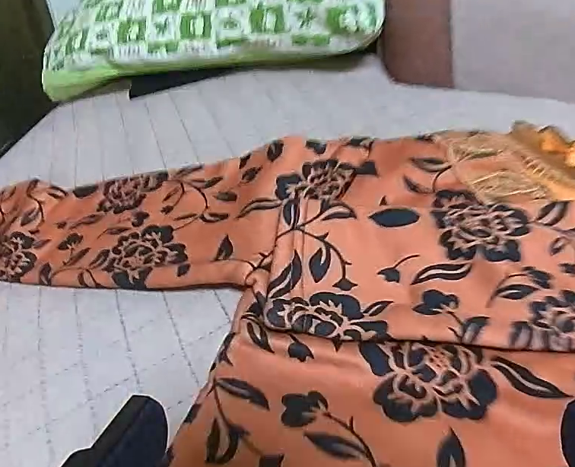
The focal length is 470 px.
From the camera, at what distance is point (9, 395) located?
27.5 cm

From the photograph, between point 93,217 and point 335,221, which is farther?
point 93,217

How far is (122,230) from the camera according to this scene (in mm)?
391

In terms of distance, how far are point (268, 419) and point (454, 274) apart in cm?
14.1

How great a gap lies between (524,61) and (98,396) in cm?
57.1

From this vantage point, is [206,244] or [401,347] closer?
[401,347]

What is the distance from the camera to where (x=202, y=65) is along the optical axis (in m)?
0.595

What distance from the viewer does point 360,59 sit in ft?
2.065

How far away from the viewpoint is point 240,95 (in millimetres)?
575

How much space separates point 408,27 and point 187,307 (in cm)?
45.8

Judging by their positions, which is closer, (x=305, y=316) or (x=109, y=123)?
(x=305, y=316)

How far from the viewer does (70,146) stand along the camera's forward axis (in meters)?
0.581

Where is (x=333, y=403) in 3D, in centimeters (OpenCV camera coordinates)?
(2.2, 8.6, 22.5)

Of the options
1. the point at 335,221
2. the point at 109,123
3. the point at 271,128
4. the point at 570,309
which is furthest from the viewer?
the point at 109,123

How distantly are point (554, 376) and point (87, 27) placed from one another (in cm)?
71.2

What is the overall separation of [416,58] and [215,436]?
52.1cm

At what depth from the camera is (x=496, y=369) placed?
219mm

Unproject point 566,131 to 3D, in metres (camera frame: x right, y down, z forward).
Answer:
(0.289, -0.113, 0.422)

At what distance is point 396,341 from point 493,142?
0.224 m

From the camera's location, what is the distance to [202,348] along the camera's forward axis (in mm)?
280

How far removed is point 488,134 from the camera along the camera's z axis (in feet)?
1.265

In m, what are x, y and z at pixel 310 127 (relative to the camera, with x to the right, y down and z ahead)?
(0.023, -0.112, 0.485)

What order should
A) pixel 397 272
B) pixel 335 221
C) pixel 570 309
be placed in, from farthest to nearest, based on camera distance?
pixel 335 221, pixel 397 272, pixel 570 309
